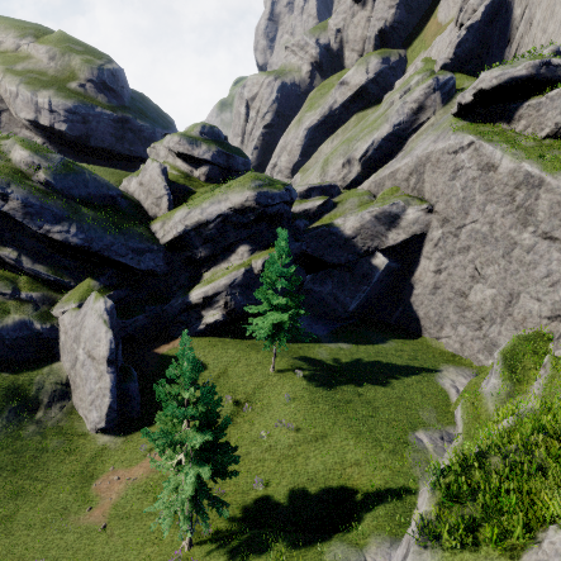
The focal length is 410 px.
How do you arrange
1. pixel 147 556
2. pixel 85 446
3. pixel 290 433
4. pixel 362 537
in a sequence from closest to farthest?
pixel 362 537, pixel 147 556, pixel 290 433, pixel 85 446

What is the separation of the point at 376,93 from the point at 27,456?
2495 inches

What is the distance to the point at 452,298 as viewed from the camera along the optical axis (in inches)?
1379

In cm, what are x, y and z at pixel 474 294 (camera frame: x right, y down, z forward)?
(1607, 121, 3299)

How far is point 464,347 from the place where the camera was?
3379 centimetres

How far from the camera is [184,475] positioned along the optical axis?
1663 cm

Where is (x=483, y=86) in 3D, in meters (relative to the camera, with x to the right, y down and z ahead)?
(16.19, -15.34, 32.63)

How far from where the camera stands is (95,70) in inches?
2138

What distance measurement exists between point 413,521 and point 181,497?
9017 millimetres

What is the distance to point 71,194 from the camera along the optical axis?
106 feet

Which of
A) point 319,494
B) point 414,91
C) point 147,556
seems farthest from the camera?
point 414,91

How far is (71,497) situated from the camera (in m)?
23.0

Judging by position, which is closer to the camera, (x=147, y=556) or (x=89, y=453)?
(x=147, y=556)

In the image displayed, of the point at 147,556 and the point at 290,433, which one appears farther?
the point at 290,433

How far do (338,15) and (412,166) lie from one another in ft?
152

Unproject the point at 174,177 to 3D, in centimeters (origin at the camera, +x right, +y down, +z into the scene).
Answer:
(-1003, -965, 3944)

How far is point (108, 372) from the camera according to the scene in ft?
88.0

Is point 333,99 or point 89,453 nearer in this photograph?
point 89,453

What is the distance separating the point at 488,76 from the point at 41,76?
50.9 m

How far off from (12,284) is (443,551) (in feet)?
111

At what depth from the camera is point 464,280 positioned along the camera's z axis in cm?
3385

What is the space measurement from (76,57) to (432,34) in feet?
167

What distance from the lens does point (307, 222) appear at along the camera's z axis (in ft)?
120
